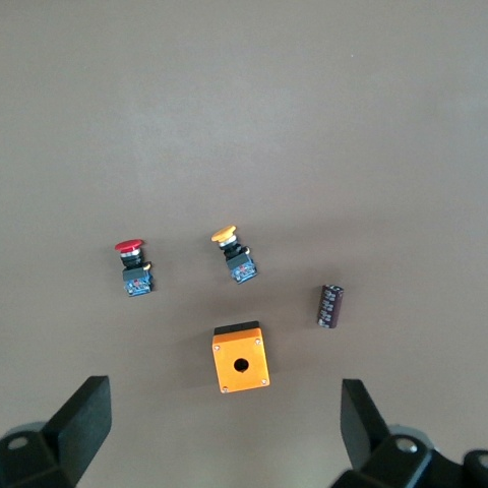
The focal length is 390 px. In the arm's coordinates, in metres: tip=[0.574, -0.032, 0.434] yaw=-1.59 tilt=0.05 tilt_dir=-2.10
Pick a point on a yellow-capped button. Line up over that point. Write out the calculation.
Yellow-capped button: pixel (235, 253)
Spot straight below the gripper: (231, 245)
Offset right in the picture ≈ 0.005 m
Offset up in the picture ≈ -0.011 m
Picture right, in the arm's axes = (cos(yaw), sin(yaw)) = (cos(-1.59), sin(-1.59)) = (-0.019, -1.000)
Picture up, in the arm's axes = (-sin(yaw), cos(yaw)) = (1.000, -0.019)
Move = offset right · picture right + offset up · picture up = 0.005 · (-0.019, -1.000) + (-0.011) · (1.000, -0.019) = (-0.011, -0.005) m
Target = tip + move = (0.574, -0.032) + (-0.011, -0.005) = (0.563, -0.037) m
Length of the move = √((-0.011)² + (-0.005)²) = 0.012 m
Lined up before the move (within 0.02 m)? 0.012 < 0.02, so yes
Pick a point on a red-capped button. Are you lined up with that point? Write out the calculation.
Red-capped button: pixel (131, 266)
Spot straight below the gripper: (231, 245)
Offset right in the picture ≈ -0.147 m
Offset up in the picture ≈ -0.027 m
Picture right, in the arm's axes = (cos(yaw), sin(yaw)) = (cos(-1.59), sin(-1.59)) = (-0.019, -1.000)
Picture up, in the arm's axes = (-sin(yaw), cos(yaw)) = (1.000, -0.019)
Move = offset right · picture right + offset up · picture up = -0.147 · (-0.019, -1.000) + (-0.027) · (1.000, -0.019) = (-0.024, 0.148) m
Target = tip + move = (0.574, -0.032) + (-0.024, 0.148) = (0.550, 0.116) m
Length of the move = √((-0.024)² + 0.148²) = 0.150 m
Lined up (within 0.02 m)? 0.150 ≥ 0.02, so no
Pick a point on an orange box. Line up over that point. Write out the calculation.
Orange box: pixel (240, 359)
Spot straight below the gripper: (231, 245)
Offset right in the picture ≈ 0.009 m
Offset up in the picture ≈ -0.164 m
Picture right, in the arm's axes = (cos(yaw), sin(yaw)) = (cos(-1.59), sin(-1.59)) = (-0.019, -1.000)
Picture up, in the arm's axes = (-sin(yaw), cos(yaw)) = (1.000, -0.019)
Move = offset right · picture right + offset up · picture up = 0.009 · (-0.019, -1.000) + (-0.164) · (1.000, -0.019) = (-0.164, -0.006) m
Target = tip + move = (0.574, -0.032) + (-0.164, -0.006) = (0.410, -0.038) m
Length of the move = √((-0.164)² + (-0.006)²) = 0.164 m
Lined up before the move (within 0.02 m)? 0.164 ≥ 0.02, so no
